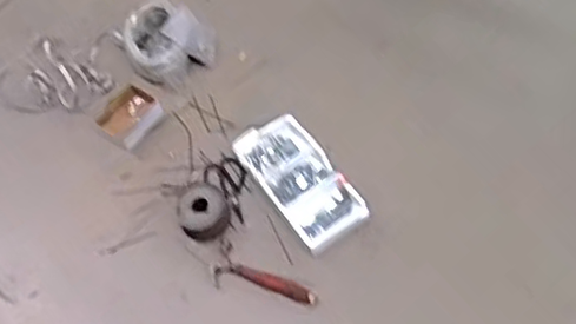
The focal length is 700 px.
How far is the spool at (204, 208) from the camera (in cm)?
159.3
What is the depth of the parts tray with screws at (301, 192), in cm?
162.4
